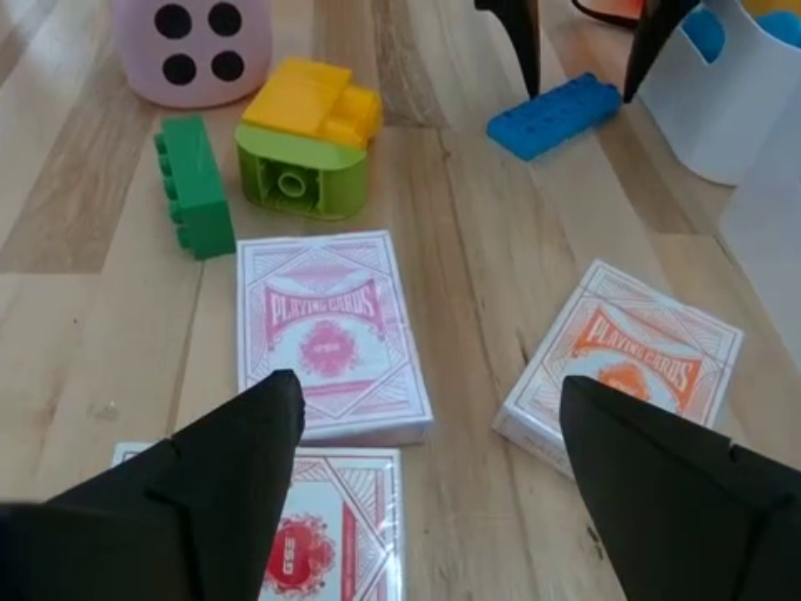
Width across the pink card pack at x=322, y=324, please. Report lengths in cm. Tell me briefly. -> 6.4 cm wide.
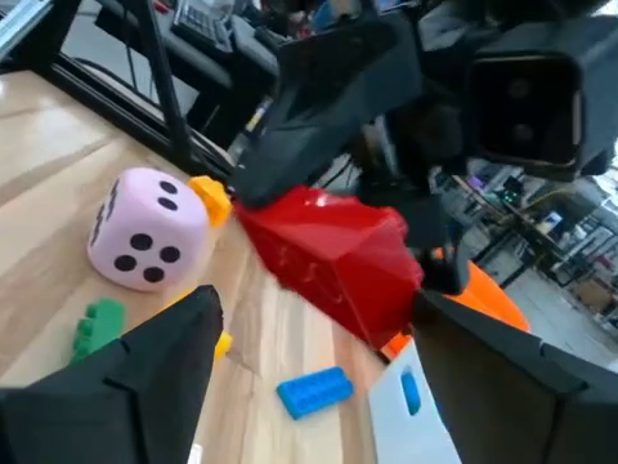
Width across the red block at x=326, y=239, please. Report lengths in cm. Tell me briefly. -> 3.1 cm wide.
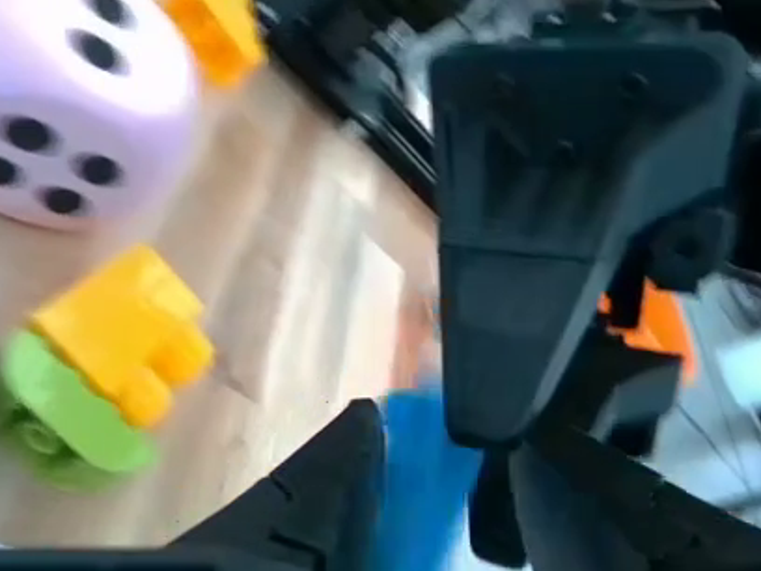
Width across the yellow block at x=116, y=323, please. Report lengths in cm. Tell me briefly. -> 5.6 cm wide.
